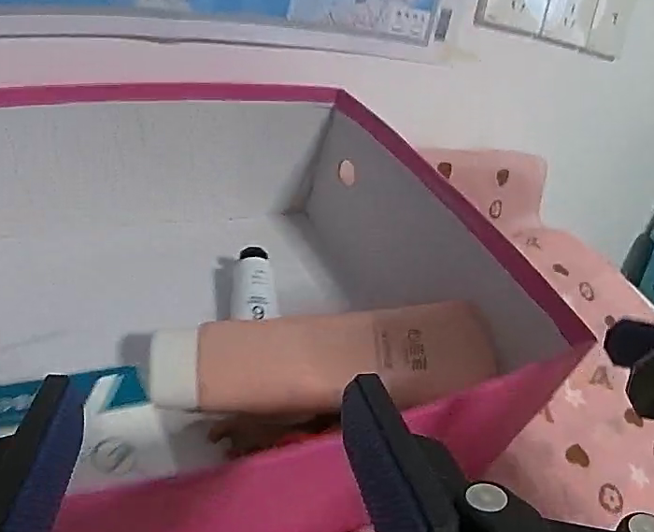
<question>Point (29,135) or point (392,119), which one's closer?</question>
<answer>point (29,135)</answer>
<question>Tell me: point (167,517) or point (11,412), which is nearer the camera?</question>
<answer>point (167,517)</answer>
<question>From the camera's point of view, is point (546,171) more than 100 centimetres away? Answer yes or no.</question>
<answer>No.</answer>
<question>quick q: point (376,33) under 100 centimetres from the cam? Answer yes or no.</question>
<answer>Yes.</answer>
